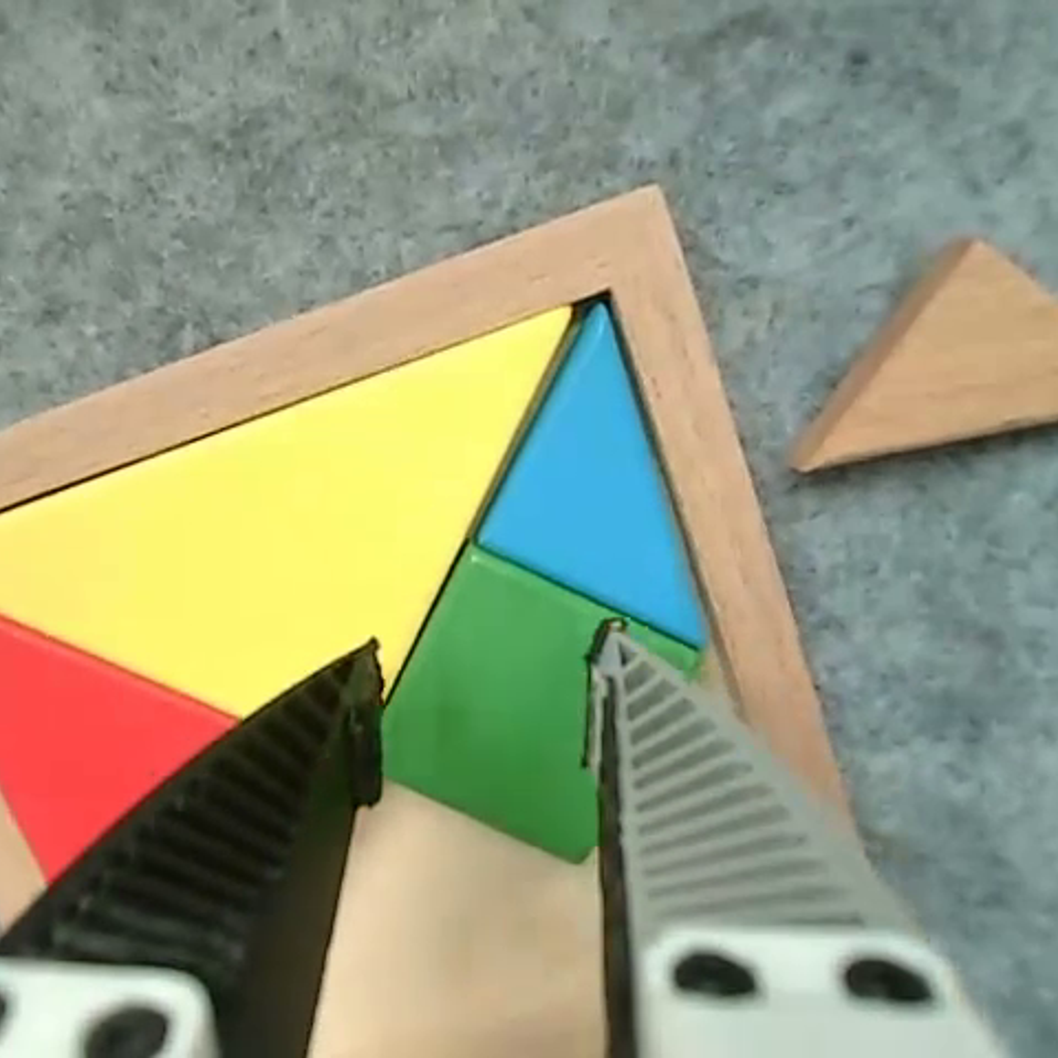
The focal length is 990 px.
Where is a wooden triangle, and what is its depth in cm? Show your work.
Location: (981, 353)
Opposite edges: (937, 263), (971, 436)
Apparent size = √((971 − 937)² + (436 − 263)²) = 176 px
Actual size ≈ 2.2 cm
Depth = focal length × actual size ÷ apparent size = 990 × 2.2 ÷ 176 = 12.4 cm
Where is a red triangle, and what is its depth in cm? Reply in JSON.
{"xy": [76, 737], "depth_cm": 13.7}
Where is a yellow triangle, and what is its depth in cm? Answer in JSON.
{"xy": [219, 567], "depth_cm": 13.2}
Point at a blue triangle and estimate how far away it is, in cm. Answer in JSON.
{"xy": [580, 512], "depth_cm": 12.9}
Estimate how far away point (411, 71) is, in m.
0.13
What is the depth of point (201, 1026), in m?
0.07
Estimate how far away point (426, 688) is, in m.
0.13
